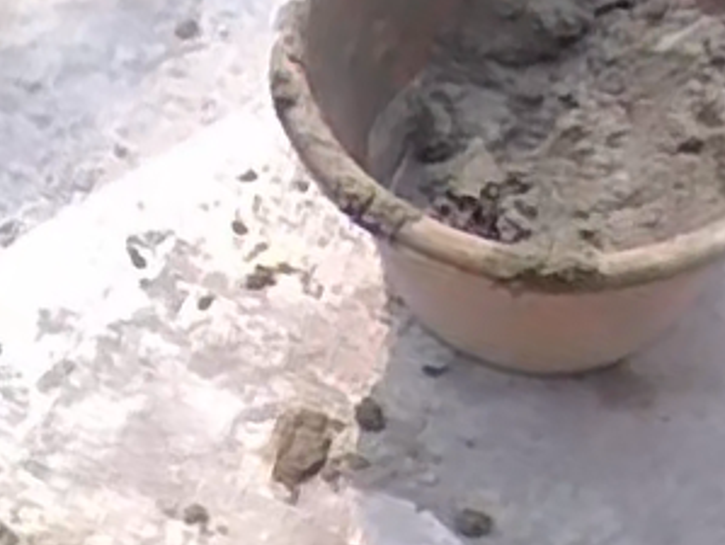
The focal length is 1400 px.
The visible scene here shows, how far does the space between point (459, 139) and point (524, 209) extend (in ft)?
0.18

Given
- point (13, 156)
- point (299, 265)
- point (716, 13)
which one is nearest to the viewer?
point (716, 13)

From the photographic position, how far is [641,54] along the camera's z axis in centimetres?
72.6

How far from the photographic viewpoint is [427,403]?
0.76 m

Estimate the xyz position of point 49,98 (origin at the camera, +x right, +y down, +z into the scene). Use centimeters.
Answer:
(-19.8, -11.2, 92.3)

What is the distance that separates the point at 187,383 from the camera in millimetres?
772

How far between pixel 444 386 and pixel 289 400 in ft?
0.27

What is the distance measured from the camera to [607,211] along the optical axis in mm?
707

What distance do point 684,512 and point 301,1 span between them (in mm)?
320

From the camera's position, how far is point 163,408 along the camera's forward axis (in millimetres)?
766

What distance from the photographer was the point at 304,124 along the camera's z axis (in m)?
0.62

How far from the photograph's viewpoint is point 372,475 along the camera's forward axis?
2.404 feet

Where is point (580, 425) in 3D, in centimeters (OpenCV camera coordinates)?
(11.7, 8.2, 74.4)

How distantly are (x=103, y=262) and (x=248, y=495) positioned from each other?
6.66 inches

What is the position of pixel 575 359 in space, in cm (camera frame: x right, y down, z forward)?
(11.8, 4.9, 76.9)

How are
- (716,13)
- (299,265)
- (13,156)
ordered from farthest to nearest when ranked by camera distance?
(13,156) > (299,265) > (716,13)

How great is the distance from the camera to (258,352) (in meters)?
0.77

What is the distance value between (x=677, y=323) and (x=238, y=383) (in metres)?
0.24

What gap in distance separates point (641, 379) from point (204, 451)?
23.6 cm

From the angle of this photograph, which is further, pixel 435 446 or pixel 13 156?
pixel 13 156

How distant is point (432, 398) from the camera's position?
75.8 centimetres
